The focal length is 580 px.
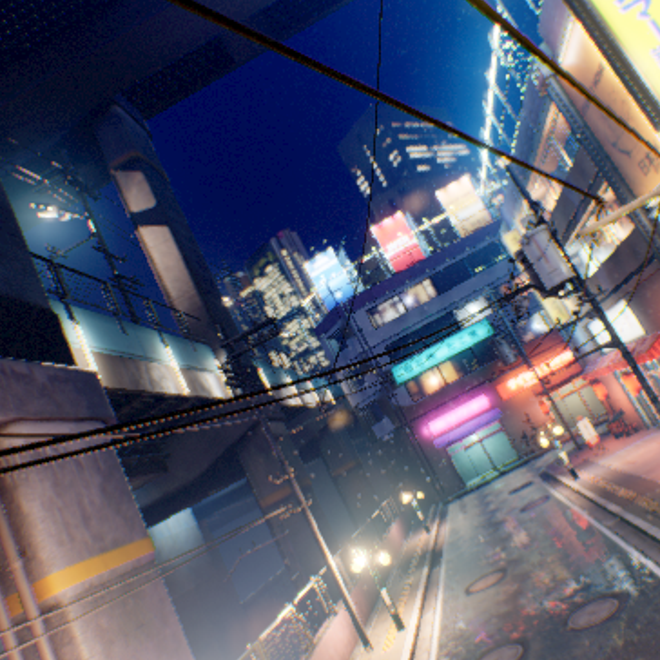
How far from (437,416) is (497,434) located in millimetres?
5344

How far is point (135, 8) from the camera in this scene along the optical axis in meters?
24.7

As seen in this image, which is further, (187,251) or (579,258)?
(187,251)

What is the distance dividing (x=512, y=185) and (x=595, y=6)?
20243 millimetres

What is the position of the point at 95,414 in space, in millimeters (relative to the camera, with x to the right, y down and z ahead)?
(-5194, 1887, 13453)

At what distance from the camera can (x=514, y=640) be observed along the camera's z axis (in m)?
11.6

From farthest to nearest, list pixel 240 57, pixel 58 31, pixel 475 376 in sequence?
pixel 475 376 → pixel 240 57 → pixel 58 31

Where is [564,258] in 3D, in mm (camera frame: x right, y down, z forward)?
(6606, -2001, 15735)

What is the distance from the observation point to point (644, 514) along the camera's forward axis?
1417 centimetres

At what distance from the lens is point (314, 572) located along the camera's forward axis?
75.5 ft

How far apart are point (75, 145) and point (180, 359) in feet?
45.8

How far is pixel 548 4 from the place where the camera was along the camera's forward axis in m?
14.7

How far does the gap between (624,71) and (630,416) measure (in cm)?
2379

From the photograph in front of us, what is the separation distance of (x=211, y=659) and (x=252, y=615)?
11.0 meters

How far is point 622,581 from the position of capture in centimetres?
1157

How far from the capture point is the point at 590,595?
11.8m

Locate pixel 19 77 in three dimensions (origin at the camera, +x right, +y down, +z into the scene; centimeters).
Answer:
(-1293, -1064, 2538)

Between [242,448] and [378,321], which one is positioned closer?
[242,448]

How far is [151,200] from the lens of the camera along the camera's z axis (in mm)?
27182

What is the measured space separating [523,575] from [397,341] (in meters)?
27.9

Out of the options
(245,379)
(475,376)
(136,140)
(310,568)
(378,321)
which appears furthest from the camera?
(378,321)

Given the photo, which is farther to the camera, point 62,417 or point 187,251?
point 187,251

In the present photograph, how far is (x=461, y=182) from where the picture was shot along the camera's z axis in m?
44.6
